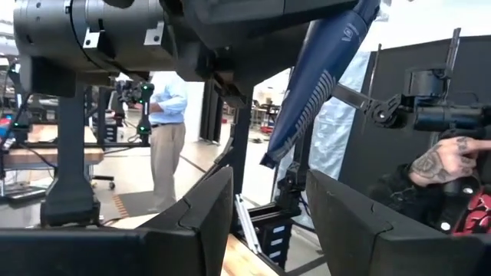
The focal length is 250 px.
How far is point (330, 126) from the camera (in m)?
2.284
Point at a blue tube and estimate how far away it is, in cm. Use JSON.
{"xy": [336, 34], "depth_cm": 11.8}
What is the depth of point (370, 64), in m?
1.934
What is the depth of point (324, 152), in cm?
232.2
